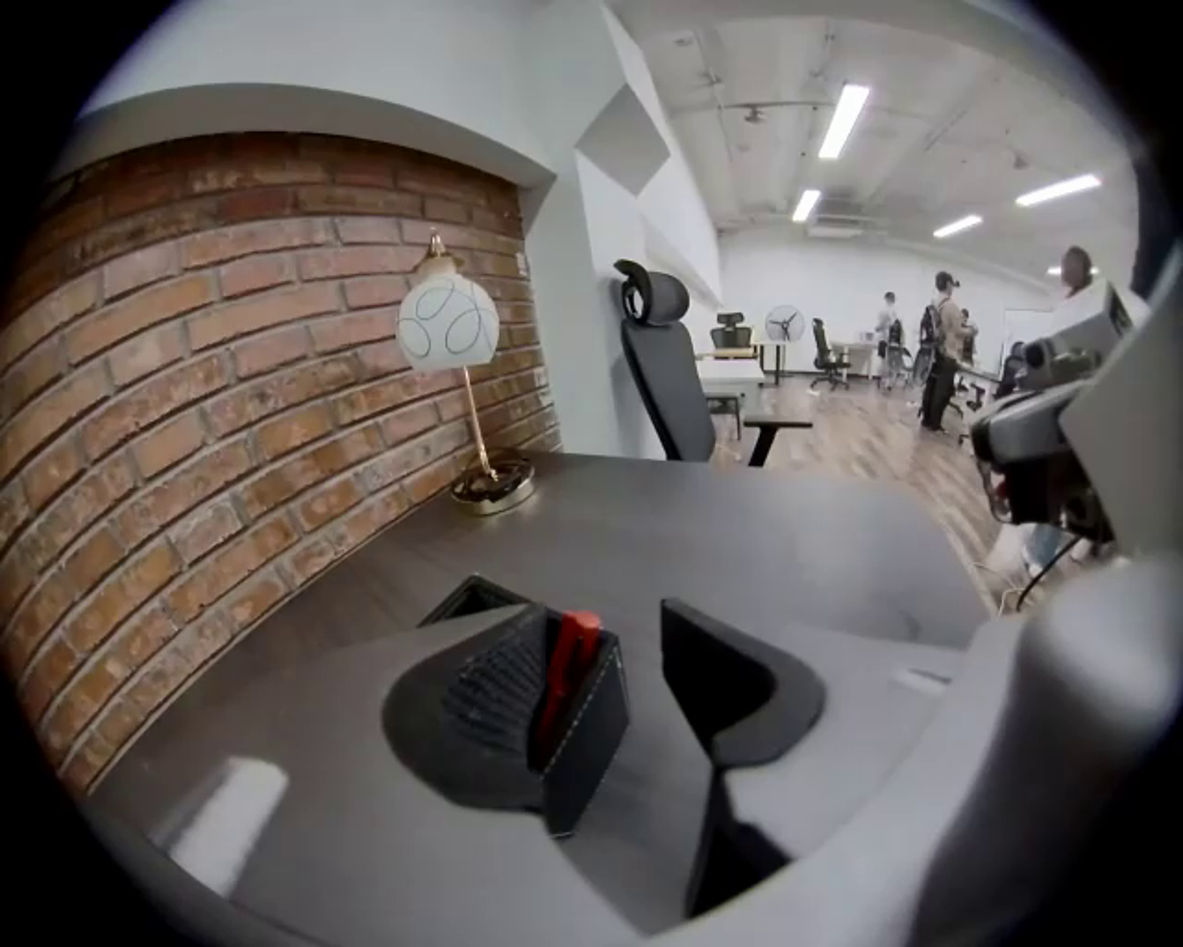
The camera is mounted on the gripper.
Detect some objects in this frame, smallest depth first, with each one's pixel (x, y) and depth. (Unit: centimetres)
1. white table lamp: [448, 320]; 26.7 cm
2. black office chair: [658, 352]; 62.3 cm
3. white desk: [742, 378]; 120.8 cm
4. black office chair: [731, 335]; 320.6 cm
5. black office chair: [830, 367]; 360.1 cm
6. white fan: [782, 324]; 401.0 cm

